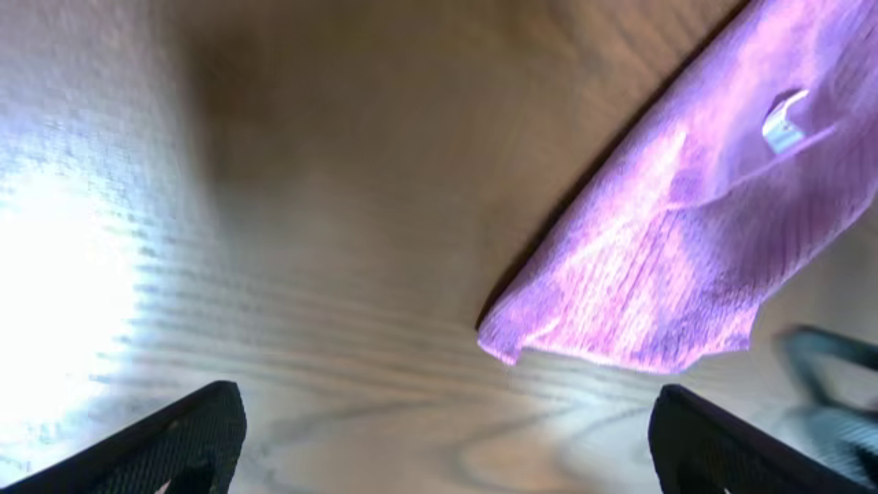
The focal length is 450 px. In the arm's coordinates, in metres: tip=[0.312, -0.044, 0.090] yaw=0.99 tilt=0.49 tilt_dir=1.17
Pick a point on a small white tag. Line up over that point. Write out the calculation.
Small white tag: at (782, 135)
Where the gripper would land: (324, 249)
Offset right in the picture ≈ 0.293 m
Offset up in the picture ≈ 0.031 m
Picture right, in the arm's axes = (cos(yaw), sin(yaw)) = (cos(0.99), sin(0.99)) = (0.549, 0.836)
Picture up, in the arm's axes = (-sin(yaw), cos(yaw)) = (-0.836, 0.549)
Move = offset right × picture right + offset up × picture up = 0.293 × (0.549, 0.836) + 0.031 × (-0.836, 0.549) = (0.135, 0.262) m
Goal = tip + move = (0.312, -0.044) + (0.135, 0.262) = (0.447, 0.218) m
Length of the move = √(0.135² + 0.262²) = 0.295 m
Lined up to begin with (within 0.02 m)? 0.295 ≥ 0.02, so no
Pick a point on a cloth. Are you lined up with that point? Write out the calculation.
Cloth: at (736, 180)
Where the gripper would land: (324, 249)
Offset right in the picture ≈ 0.257 m
Offset up in the picture ≈ 0.005 m
Picture right, in the arm's axes = (cos(yaw), sin(yaw)) = (cos(0.99), sin(0.99)) = (0.549, 0.836)
Picture up, in the arm's axes = (-sin(yaw), cos(yaw)) = (-0.836, 0.549)
Move = offset right × picture right + offset up × picture up = 0.257 × (0.549, 0.836) + 0.005 × (-0.836, 0.549) = (0.137, 0.218) m
Goal = tip + move = (0.312, -0.044) + (0.137, 0.218) = (0.449, 0.174) m
Length of the move = √(0.137² + 0.218²) = 0.257 m
Lined up (within 0.02 m)? 0.257 ≥ 0.02, so no
